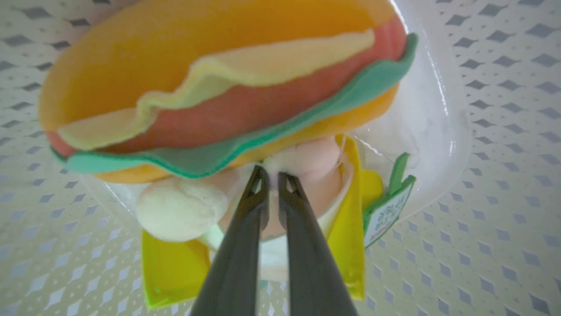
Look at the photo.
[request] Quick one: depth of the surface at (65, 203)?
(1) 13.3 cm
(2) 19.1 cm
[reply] (1)
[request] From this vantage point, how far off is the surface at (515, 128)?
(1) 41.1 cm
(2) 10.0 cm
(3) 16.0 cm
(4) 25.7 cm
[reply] (2)
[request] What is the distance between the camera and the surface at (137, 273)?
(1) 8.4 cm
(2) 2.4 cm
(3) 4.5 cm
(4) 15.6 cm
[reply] (4)
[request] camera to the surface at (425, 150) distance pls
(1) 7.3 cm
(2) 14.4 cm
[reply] (2)
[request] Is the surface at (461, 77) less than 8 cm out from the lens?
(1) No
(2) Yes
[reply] (1)
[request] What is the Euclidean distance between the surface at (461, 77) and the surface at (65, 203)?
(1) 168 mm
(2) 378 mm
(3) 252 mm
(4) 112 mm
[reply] (3)
